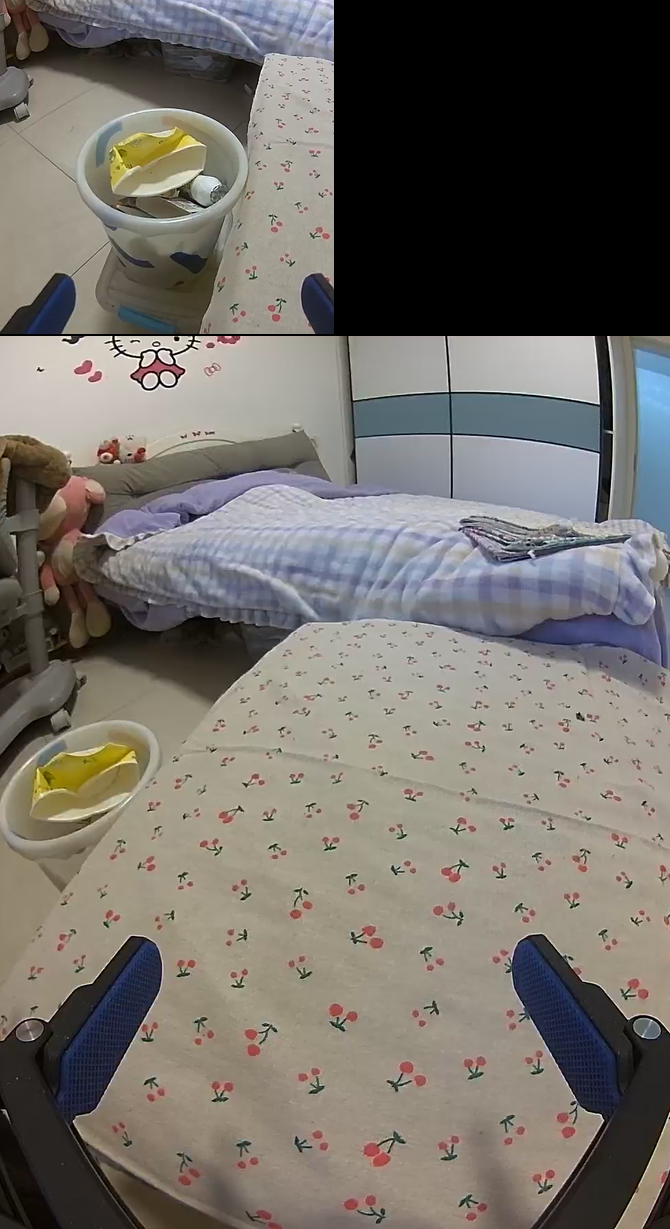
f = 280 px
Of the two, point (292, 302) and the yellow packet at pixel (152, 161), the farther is the yellow packet at pixel (152, 161).
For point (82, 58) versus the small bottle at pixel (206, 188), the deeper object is point (82, 58).
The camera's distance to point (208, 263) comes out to 39.2 centimeters.
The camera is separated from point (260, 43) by 62.8 centimeters.
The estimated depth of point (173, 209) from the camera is 33.1 centimeters.
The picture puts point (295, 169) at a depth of 27.6 centimeters.
